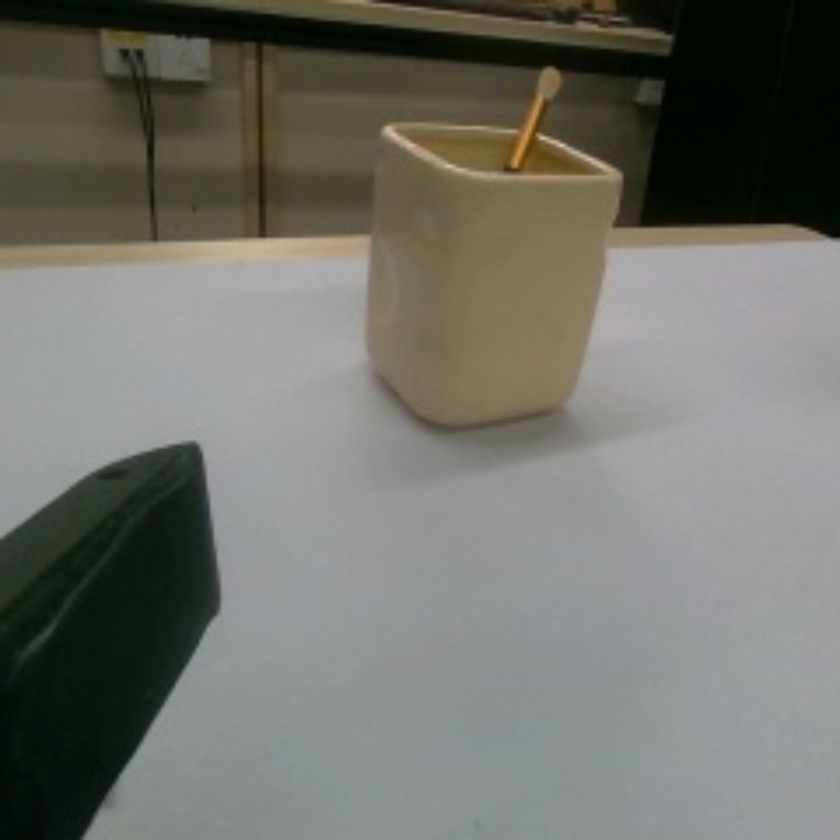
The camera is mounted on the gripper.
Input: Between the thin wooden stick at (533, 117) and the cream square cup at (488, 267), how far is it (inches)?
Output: around 3.9 in
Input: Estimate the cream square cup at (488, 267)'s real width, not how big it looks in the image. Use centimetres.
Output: around 9.6 cm
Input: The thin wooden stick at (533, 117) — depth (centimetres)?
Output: around 33.8 cm
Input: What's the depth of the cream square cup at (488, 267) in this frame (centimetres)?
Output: around 28.2 cm
